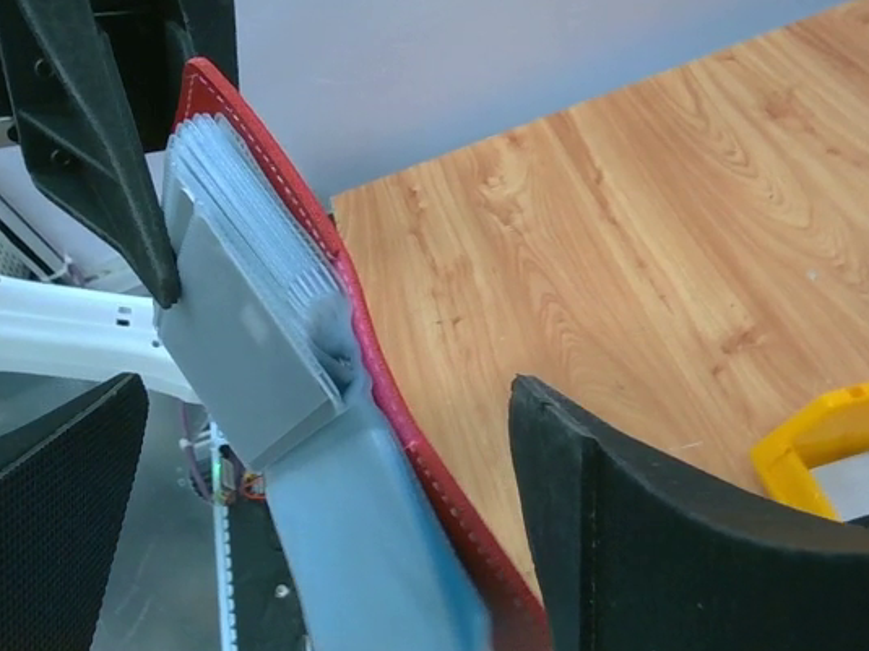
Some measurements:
Could you estimate how far the red cover at column 520, row 617 is from the fingertips of the gripper?
A) 0.061 metres
B) 0.041 metres
C) 0.027 metres
A) 0.061 metres
